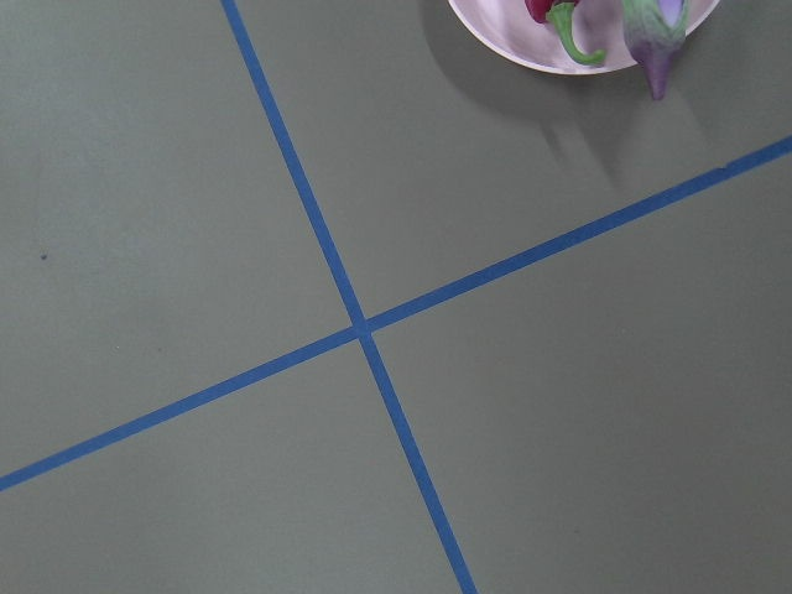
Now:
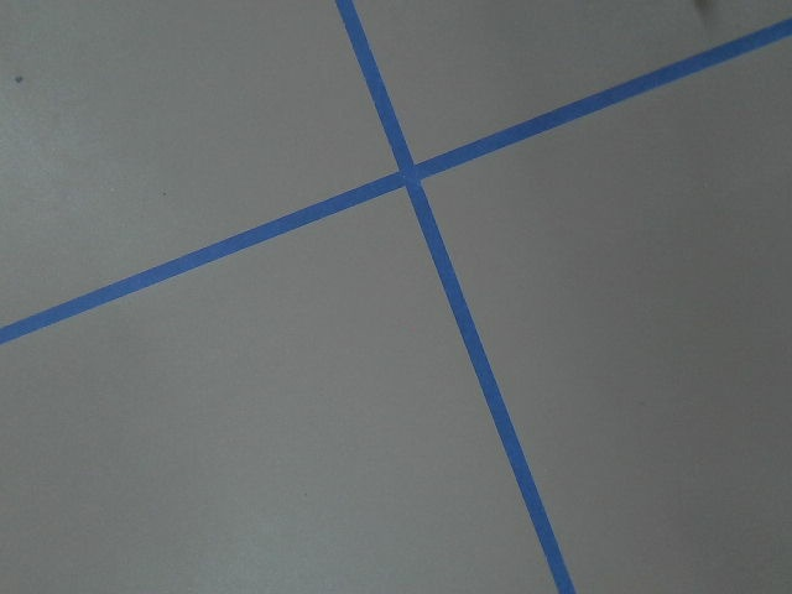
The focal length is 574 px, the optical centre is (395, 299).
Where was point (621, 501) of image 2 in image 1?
out of view
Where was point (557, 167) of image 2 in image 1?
[488, 318]
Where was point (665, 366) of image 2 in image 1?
[596, 495]
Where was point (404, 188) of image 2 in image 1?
[357, 340]
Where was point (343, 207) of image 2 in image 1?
[306, 357]
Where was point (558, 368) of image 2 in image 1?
[499, 496]
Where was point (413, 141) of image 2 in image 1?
[364, 299]
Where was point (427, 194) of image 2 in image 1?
[377, 345]
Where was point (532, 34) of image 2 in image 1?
[460, 204]
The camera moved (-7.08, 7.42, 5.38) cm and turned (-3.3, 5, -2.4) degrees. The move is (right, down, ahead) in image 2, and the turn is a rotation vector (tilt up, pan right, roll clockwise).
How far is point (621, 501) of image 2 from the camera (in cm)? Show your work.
Same point in image 1: out of view, so can't triangulate
Depth by eye ≈ 36.2 cm
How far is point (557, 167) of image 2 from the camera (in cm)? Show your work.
Same point in image 1: (488, 318)
Lens distortion: small
Corrected for the turn = (488, 318) rotated by (3.3, -5, 2.4) degrees = (437, 288)
Shift in y = 288 - 167 = 121 px
Pixels from centre = 288 - 299 = -11 px
Depth = (focal length × move down - pixels from centre × move ahead) / shift = (574 × 7.42 - (-11) × 5.38) / 121 = (4259.08 - (-59.18)) / 121 = 4318.26 / 121 = 35.7 cm
